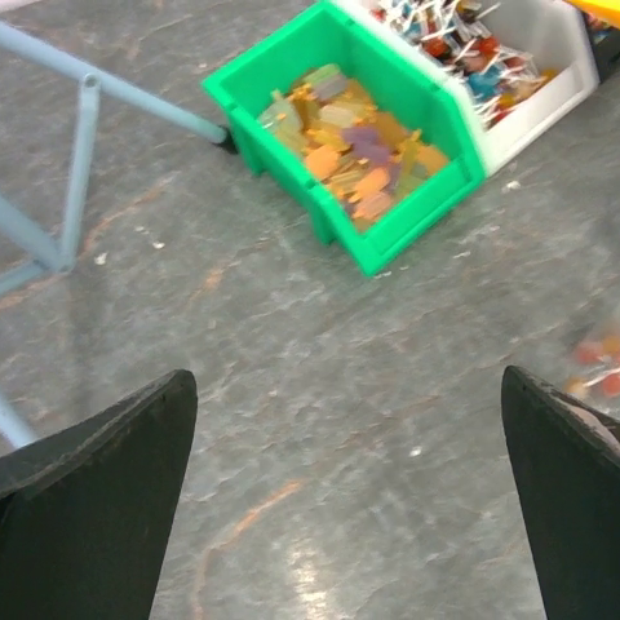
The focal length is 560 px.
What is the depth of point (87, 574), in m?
0.087
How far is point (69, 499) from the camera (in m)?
0.082
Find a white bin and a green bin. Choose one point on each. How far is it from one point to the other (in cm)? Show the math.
White bin: pixel (536, 26), depth ~ 42.9 cm
Green bin: pixel (319, 39), depth ~ 42.6 cm
Offset across the image ~ 16.8 cm
Depth offset = 42.9 - 42.6 = 0.3 cm
Straight-line distance = sqrt(offset across the image**2 + depth offset**2) = sqrt(16.8**2 + 0.3**2) = 16.8 cm
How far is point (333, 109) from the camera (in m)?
0.439
